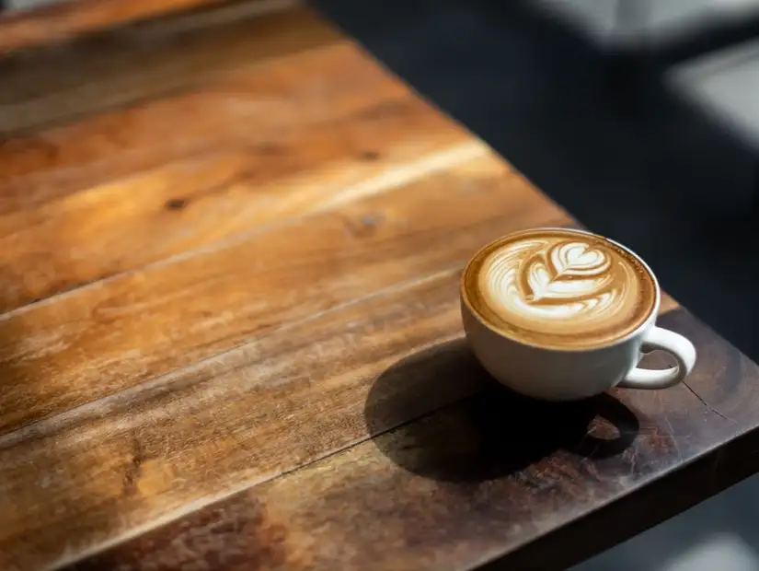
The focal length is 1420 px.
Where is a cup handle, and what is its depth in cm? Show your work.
Pixel: (665, 374)
Opposite edges: (623, 388), (686, 339)
Span in pixels = sqrt((686 - 623)^2 + (388 - 339)^2) = 80 px
Physical span ≈ 4.0 cm
Depth = focal length * physical span / span in pixels = 1420 * 4.0 / 80 = 71.0 cm
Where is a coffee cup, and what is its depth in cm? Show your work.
Pixel: (566, 316)
Opposite edges: (461, 281), (695, 356)
Span in pixels = sqrt((695 - 461)^2 + (356 - 281)^2) = 246 px
Physical span ≈ 12.3 cm
Depth = focal length * physical span / span in pixels = 1420 * 12.3 / 246 = 71.0 cm
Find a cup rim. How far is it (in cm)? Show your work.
Pixel: (562, 349)
Opposite edges: (459, 283), (660, 303)
Span in pixels = sqrt((660 - 459)^2 + (303 - 283)^2) = 202 px
Physical span ≈ 9.9 cm
Depth = focal length * physical span / span in pixels = 1420 * 9.9 / 202 = 69.6 cm
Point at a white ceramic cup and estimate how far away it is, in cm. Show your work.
Pixel: (575, 361)
Opposite edges: (476, 355), (695, 357)
Span in pixels = sqrt((695 - 476)^2 + (357 - 355)^2) = 219 px
Physical span ≈ 10.9 cm
Depth = focal length * physical span / span in pixels = 1420 * 10.9 / 219 = 70.7 cm
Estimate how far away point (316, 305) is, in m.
0.803
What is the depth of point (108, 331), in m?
0.791
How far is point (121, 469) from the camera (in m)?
0.710
